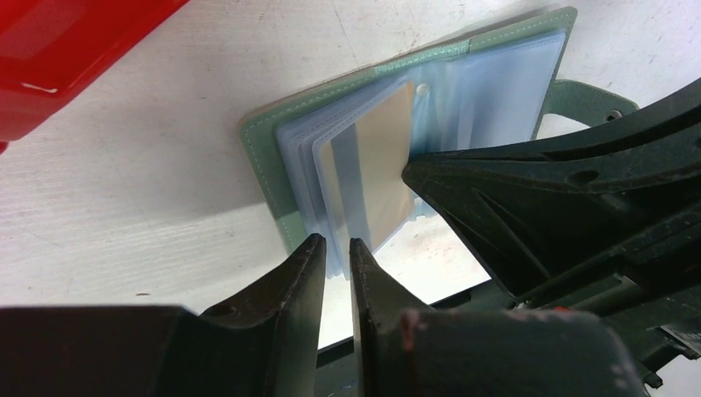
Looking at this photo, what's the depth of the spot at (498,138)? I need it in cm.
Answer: 19.9 cm
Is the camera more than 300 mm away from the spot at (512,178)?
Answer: No
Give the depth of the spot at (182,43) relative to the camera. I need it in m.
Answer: 0.105 m
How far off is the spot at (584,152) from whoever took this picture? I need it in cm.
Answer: 13.4 cm
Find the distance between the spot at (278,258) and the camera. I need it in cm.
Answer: 18.8 cm
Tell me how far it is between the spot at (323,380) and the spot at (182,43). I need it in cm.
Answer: 29.9 cm
